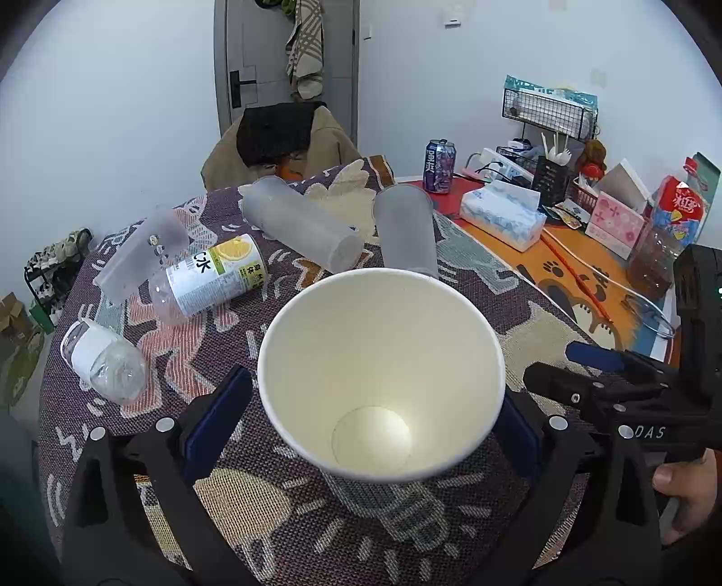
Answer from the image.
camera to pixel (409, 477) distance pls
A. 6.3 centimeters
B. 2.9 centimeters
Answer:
A
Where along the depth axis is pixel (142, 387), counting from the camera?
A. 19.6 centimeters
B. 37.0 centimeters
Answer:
A
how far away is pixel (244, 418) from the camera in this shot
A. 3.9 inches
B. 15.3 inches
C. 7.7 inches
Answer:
C
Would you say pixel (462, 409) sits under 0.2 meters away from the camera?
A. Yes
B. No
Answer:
A
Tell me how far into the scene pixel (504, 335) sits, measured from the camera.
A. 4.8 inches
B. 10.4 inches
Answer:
B
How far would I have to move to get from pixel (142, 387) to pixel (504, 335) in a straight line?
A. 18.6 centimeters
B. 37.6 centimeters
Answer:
B
